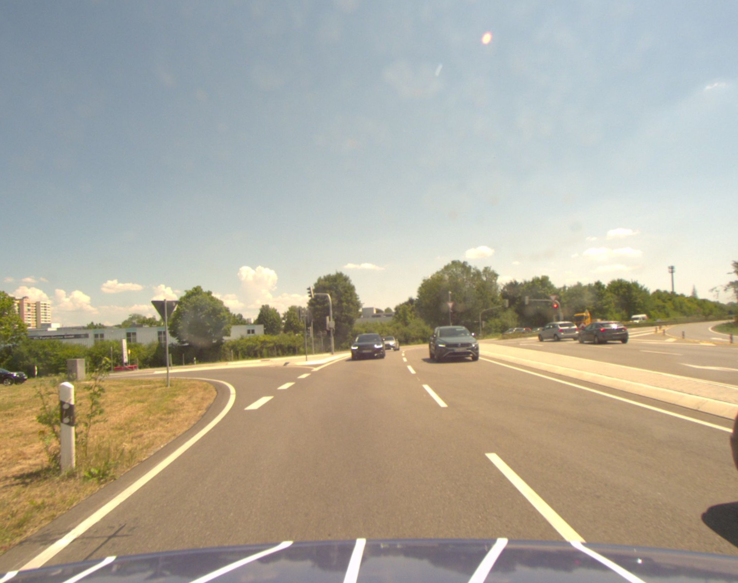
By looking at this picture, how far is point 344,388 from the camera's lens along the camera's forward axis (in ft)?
39.3

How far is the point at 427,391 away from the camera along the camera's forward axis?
34.2 feet

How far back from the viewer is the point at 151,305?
44.7ft

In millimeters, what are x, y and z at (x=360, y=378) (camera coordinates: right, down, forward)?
(-285, 2884, 13550)

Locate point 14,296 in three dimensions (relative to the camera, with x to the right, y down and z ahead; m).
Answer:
(-48.10, 0.83, 55.90)

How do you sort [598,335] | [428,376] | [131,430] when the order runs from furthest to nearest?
[598,335] → [428,376] → [131,430]

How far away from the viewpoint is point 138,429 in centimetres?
734

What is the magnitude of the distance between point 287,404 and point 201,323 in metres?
54.5

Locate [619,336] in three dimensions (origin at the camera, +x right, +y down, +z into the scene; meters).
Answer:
(15.33, 2.83, 25.77)

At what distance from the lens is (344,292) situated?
70.2 metres

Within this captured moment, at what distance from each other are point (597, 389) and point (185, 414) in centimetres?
921

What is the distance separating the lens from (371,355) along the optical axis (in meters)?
23.4

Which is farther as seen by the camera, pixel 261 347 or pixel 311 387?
pixel 261 347

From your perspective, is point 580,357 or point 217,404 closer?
point 217,404

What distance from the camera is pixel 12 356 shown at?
53.5m

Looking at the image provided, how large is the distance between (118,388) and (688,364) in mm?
17517

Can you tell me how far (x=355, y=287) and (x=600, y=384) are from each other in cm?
6394

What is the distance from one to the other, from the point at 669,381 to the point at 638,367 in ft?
42.4

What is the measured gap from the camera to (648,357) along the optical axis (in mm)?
18573

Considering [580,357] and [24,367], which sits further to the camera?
[24,367]

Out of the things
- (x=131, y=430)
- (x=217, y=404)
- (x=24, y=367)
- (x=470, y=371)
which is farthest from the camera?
(x=24, y=367)

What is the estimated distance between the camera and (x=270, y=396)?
10.7 meters

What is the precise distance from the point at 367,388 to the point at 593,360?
463 inches
